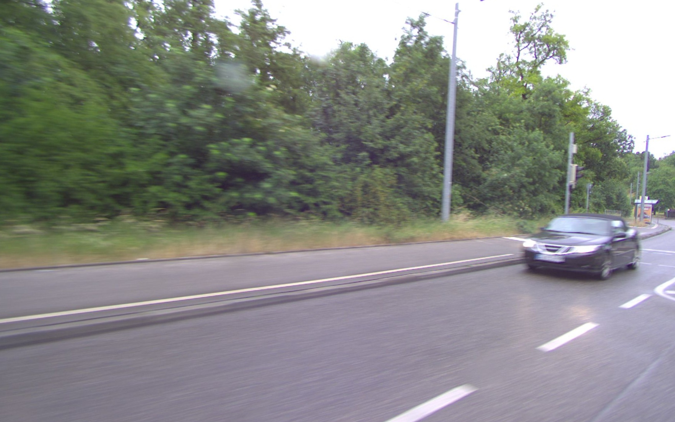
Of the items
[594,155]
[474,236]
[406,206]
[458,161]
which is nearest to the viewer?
[474,236]

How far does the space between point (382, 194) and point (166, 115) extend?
764 cm

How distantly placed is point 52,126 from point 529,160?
75.1 feet

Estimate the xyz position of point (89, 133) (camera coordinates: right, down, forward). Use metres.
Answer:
(-5.81, -1.74, 8.94)

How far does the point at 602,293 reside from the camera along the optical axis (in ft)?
22.2

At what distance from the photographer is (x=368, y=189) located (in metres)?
13.9

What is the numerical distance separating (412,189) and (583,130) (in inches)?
1853

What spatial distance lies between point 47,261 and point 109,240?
3.77ft

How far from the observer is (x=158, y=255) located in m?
7.70

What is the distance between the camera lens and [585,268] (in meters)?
8.94

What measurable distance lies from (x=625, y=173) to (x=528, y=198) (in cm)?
6204

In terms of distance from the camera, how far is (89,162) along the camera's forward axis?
9.21m

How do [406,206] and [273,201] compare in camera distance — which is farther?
[406,206]

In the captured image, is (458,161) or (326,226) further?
(458,161)

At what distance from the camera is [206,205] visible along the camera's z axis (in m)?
9.81

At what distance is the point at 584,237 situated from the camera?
8.71 m

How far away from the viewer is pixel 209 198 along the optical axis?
10040mm

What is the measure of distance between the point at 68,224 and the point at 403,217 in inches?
405

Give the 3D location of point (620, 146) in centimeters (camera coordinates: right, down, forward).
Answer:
(4531, -987, 5929)

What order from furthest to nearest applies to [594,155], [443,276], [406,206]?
1. [594,155]
2. [406,206]
3. [443,276]

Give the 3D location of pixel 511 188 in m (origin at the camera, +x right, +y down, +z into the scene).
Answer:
(10.45, -1.33, 22.32)

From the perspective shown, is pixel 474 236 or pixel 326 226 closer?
pixel 326 226

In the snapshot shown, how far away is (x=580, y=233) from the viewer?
28.6 feet
